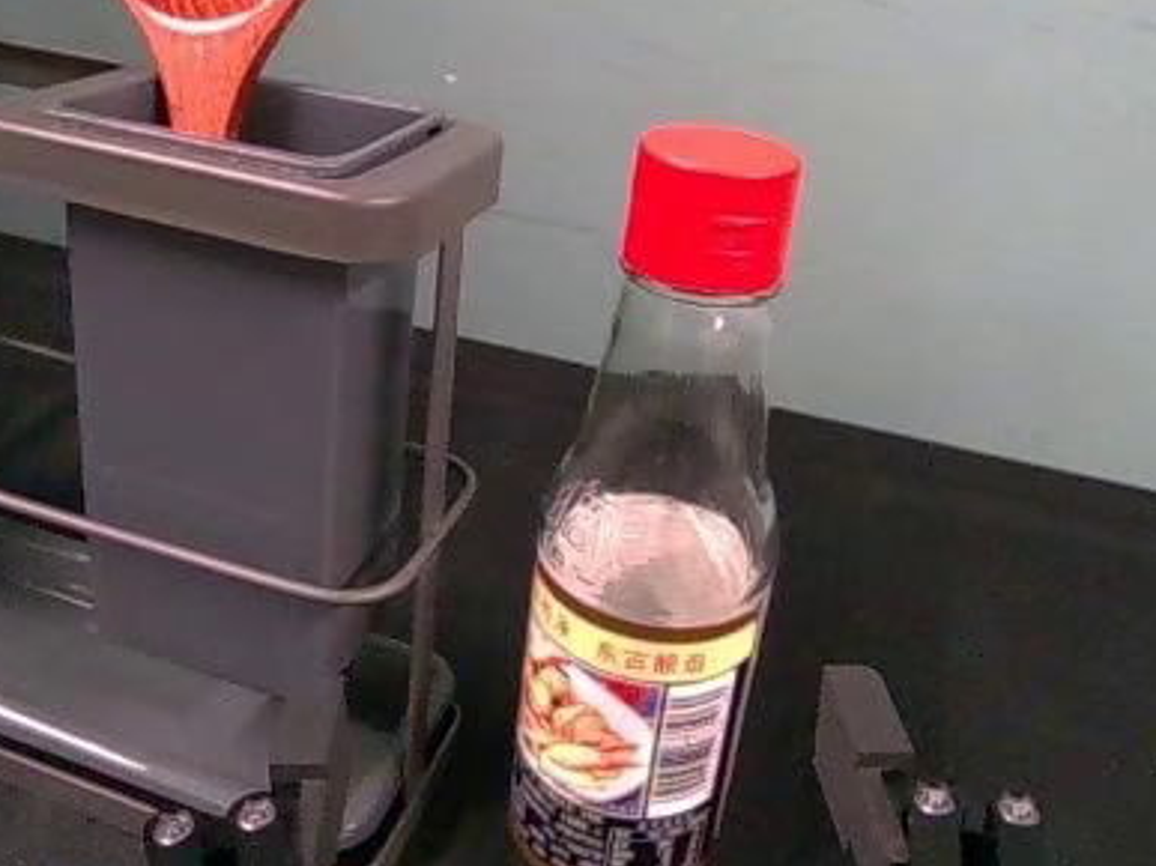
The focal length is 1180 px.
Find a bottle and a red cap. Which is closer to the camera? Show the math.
Bottle: at (661, 512), depth ~ 21.4 cm
Red cap: at (715, 186), depth ~ 19.0 cm
Comparison: 19.0 < 21.4
Answer: red cap
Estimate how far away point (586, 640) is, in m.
0.221
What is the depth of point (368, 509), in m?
0.236
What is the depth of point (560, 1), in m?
0.766
